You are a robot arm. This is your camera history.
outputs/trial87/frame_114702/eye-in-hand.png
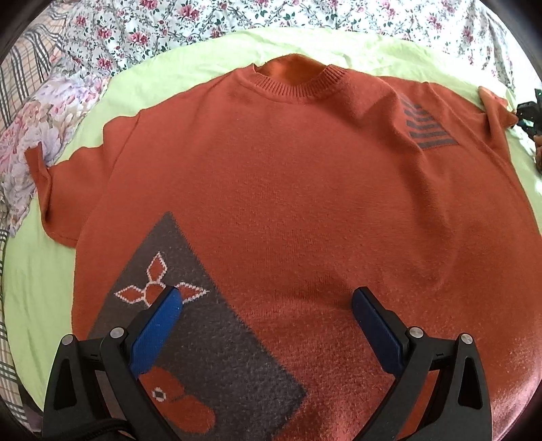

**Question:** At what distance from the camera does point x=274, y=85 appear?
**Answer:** It's about 206 mm away.

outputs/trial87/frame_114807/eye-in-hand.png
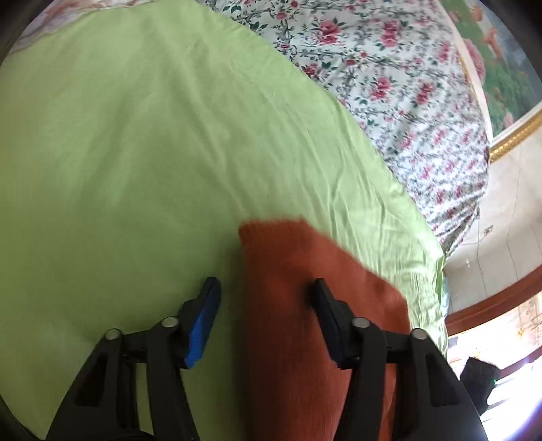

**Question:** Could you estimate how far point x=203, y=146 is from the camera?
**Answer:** It's roughly 147 mm from the lens.

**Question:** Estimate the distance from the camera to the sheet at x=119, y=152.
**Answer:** The depth is 101 mm.

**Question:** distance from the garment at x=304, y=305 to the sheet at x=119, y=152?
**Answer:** About 146 mm.

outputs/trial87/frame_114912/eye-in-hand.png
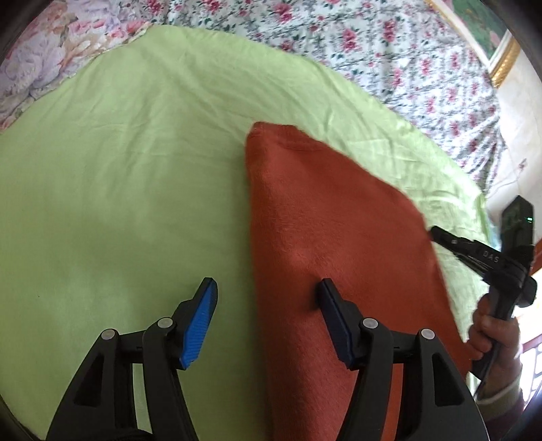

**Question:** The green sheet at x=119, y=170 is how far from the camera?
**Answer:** I'd estimate 139 mm.

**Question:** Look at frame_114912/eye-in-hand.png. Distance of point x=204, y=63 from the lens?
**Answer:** It's 236 mm away.

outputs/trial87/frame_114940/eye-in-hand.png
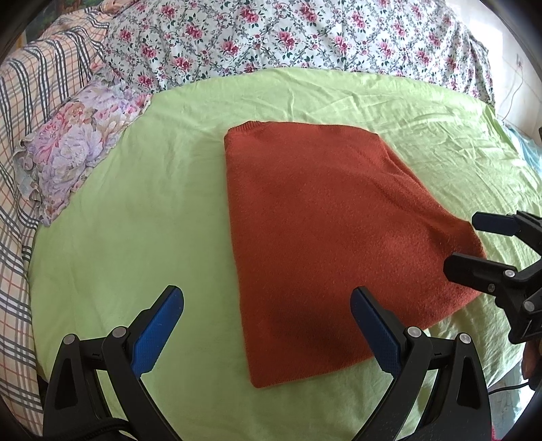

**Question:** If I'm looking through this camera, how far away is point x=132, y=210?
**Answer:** Estimated at 272 mm.

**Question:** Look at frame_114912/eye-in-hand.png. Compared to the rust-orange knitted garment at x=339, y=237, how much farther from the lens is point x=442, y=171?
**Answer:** Depth difference is 269 mm.

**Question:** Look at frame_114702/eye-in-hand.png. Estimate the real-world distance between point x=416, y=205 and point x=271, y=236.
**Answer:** Best guess: 116 mm.

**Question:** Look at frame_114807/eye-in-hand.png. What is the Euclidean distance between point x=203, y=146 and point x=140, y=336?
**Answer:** I'd say 135 mm.

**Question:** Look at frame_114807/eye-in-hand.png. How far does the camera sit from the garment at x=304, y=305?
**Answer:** 110 mm or so.

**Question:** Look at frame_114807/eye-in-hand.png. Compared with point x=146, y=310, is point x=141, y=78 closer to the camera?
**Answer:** No

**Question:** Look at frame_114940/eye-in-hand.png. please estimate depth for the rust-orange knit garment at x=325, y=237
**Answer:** It's 174 mm away.

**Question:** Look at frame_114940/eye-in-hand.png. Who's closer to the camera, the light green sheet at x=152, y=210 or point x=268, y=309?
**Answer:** Going with point x=268, y=309.

